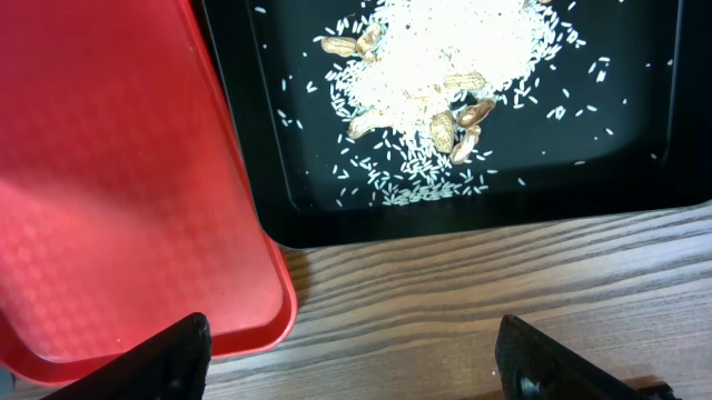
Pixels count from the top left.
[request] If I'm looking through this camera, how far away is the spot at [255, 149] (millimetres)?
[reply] About 227 millimetres.
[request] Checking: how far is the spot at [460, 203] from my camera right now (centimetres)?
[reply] About 24.3 centimetres.
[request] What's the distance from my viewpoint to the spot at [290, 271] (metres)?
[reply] About 0.281 metres.
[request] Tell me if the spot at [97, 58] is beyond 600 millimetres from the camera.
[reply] No.
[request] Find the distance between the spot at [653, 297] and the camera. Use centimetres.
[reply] About 25.4 centimetres.
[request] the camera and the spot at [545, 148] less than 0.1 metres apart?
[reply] No.
